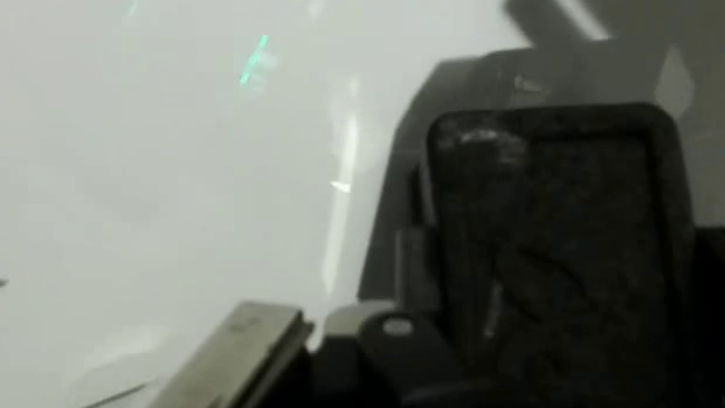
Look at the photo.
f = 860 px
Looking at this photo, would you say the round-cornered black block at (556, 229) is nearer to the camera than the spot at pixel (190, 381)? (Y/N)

N

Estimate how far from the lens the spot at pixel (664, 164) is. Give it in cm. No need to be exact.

About 15cm

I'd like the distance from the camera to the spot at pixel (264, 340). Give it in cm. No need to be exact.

About 12cm

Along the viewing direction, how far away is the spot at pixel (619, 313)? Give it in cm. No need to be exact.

About 14cm

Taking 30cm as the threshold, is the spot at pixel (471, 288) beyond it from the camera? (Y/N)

N

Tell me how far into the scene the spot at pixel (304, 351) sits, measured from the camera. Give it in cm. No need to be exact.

About 12cm

